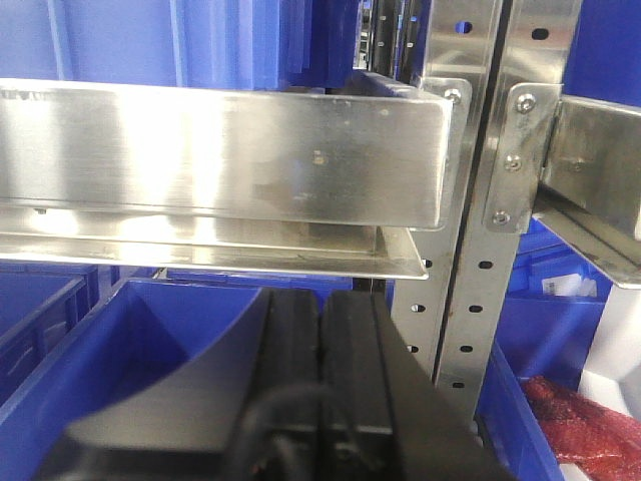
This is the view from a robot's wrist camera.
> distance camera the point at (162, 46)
264 millimetres.
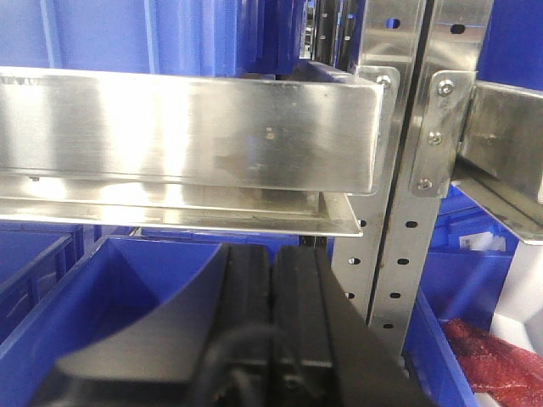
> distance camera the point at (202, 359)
70 millimetres.
